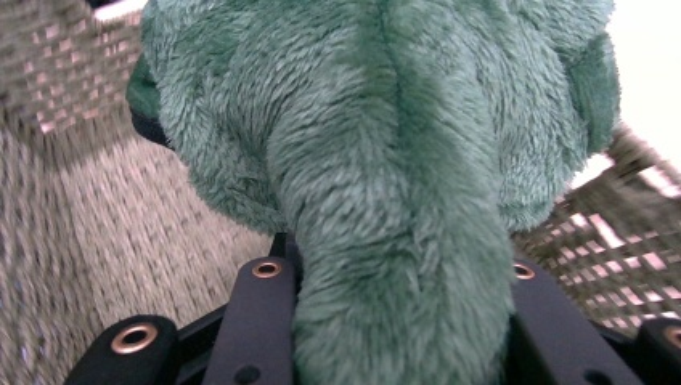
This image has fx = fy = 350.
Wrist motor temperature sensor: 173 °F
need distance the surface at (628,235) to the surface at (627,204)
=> 1.6 cm
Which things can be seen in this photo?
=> A furry green object like a plush toy, woven grey-brown surfaces, and dark gripper parts with copper-coloured rings are in view.
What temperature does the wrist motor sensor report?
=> The wrist motor sensor reports 173 °F.
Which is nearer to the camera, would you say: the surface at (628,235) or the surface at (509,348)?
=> the surface at (509,348)
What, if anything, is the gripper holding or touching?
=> A furry green plush object
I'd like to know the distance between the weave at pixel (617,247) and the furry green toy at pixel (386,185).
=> 16.3 cm
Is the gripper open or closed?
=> Partly open
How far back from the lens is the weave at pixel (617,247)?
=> 16.5 cm
